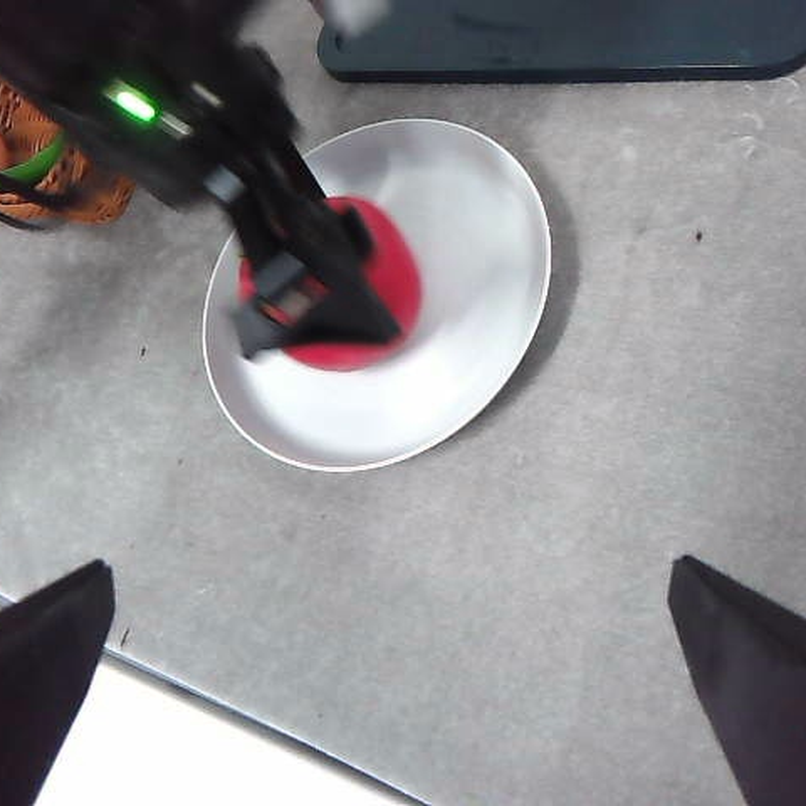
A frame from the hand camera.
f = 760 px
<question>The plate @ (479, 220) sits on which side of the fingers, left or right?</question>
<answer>Right, no doubt.</answer>
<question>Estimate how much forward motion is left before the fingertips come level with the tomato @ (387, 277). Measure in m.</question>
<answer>0.231 m from the fingertips.</answer>
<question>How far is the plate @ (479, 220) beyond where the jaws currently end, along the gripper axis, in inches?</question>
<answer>10.6 in more.</answer>
